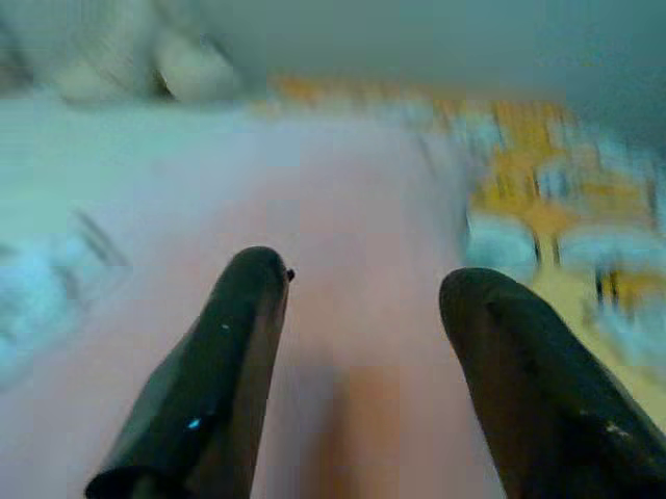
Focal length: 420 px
is point (419,148) more distant from the lens than point (456,290)
(yes/no) -> Yes
Tell me whether point (375,179) is closer to the camera than point (365,227). (yes/no) -> No
So how far away from us is point (411,202) in this picture? No need to be exact. -> 8 inches
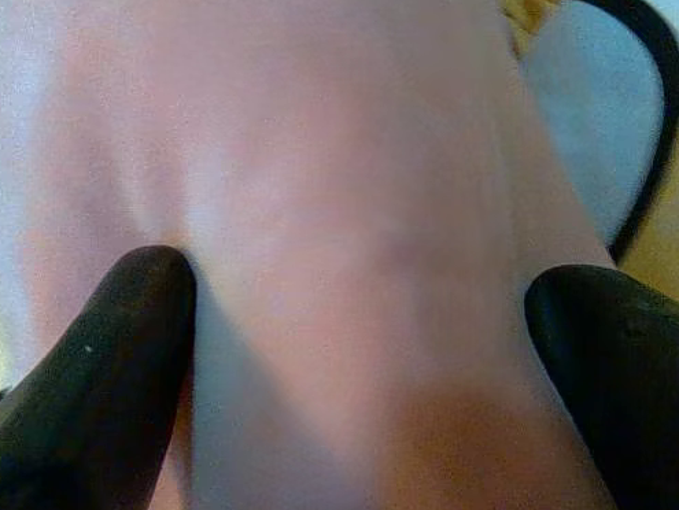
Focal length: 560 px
is point (61,40) more distant from the lens than point (95,369)
(yes/no) -> Yes
So how far away from us is point (200,88) in this picture? No need to be exact. -> 4 inches
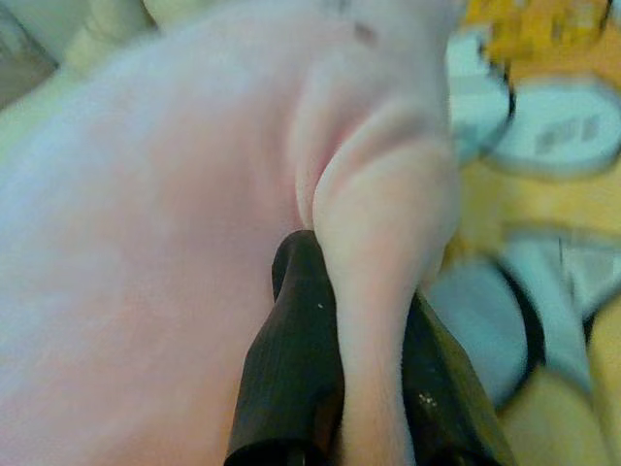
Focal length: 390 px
is point (311,71) more distant from the lens than point (308,341)
(yes/no) -> Yes
So how far away from us is point (231,290) in this picture? No need to be exact. -> 4 inches
